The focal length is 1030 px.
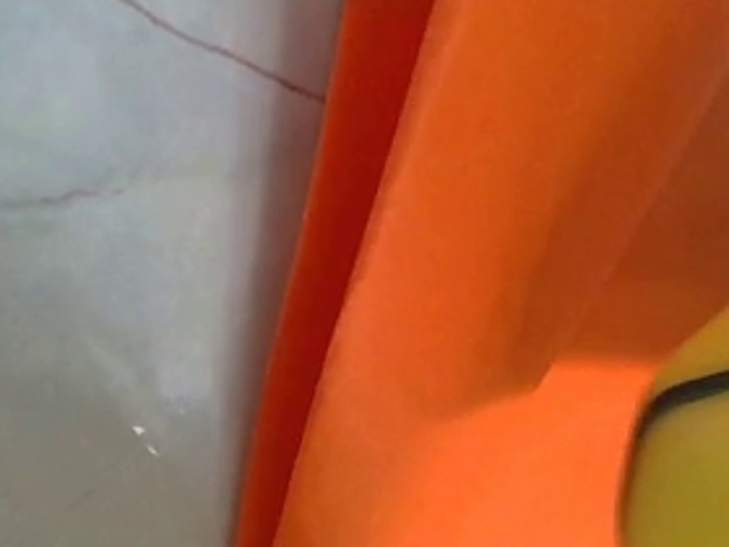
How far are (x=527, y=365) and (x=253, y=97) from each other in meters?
0.040

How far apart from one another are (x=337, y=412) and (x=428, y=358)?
1.0 cm

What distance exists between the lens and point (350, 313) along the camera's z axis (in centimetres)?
7.9

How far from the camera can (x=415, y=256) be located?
82mm

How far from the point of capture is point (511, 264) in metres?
0.090

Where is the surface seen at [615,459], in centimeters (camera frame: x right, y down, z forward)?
(2.8, 2.1, 11.2)

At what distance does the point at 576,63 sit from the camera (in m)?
0.090

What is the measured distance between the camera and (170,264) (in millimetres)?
69

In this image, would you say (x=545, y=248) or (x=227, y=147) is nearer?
(x=227, y=147)

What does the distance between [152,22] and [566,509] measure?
0.069 m

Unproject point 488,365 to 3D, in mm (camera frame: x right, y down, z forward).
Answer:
(11, 8, 92)

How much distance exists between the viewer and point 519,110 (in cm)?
8.6

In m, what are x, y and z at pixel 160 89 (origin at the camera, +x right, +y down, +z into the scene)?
(-0.013, -0.012, 0.066)

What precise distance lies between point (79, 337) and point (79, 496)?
0.011 metres

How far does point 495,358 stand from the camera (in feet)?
0.303

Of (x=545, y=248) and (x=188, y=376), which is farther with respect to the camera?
(x=545, y=248)

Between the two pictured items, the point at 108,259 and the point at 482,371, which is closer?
the point at 108,259

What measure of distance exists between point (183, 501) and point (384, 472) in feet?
0.061

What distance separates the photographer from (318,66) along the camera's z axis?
7.4 centimetres

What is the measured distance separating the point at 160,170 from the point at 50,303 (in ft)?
0.037

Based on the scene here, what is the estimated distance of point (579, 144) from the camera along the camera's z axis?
0.304ft
